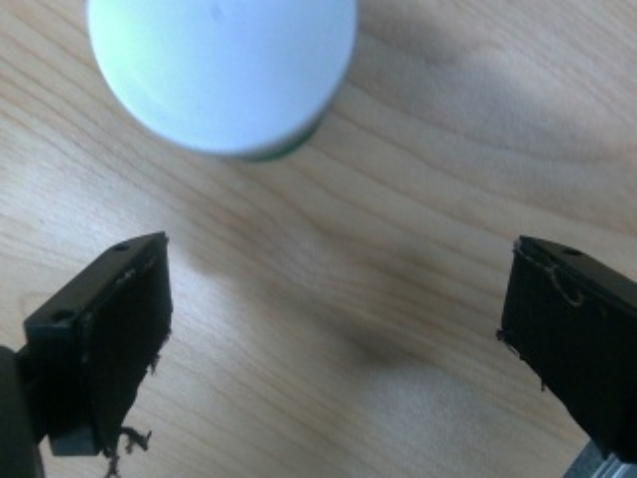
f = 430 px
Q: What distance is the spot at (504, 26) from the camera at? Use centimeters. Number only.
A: 11.7
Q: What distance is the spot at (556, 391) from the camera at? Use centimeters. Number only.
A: 8.4
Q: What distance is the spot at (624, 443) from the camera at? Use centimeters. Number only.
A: 7.0
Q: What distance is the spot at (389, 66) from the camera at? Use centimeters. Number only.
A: 11.7
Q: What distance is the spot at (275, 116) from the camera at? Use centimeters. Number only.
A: 6.6
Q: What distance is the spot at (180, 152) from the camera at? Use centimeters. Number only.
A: 11.7
